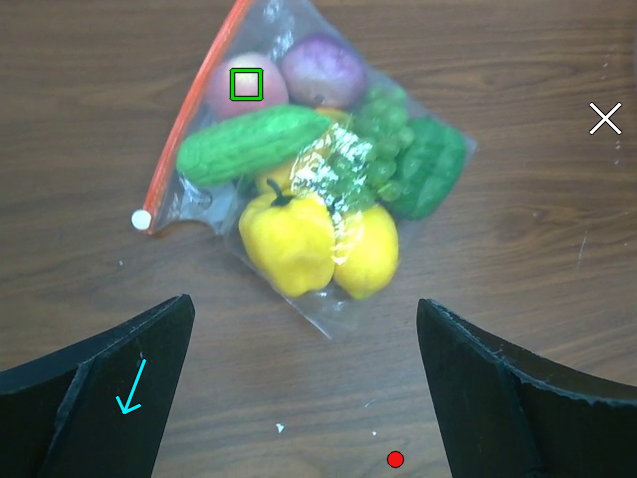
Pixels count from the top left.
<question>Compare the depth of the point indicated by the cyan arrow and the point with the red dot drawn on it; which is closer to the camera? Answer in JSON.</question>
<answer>{"estimate": "point indicated by the cyan arrow"}</answer>
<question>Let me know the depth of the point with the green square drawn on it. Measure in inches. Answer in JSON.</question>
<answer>{"estimate_in": 12}</answer>
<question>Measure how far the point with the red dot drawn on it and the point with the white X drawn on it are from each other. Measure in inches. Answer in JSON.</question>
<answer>{"estimate_in": 18}</answer>
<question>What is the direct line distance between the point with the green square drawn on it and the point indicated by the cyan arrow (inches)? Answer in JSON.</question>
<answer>{"estimate_in": 11}</answer>
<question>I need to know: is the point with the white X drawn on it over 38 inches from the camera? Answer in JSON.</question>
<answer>{"estimate": false}</answer>
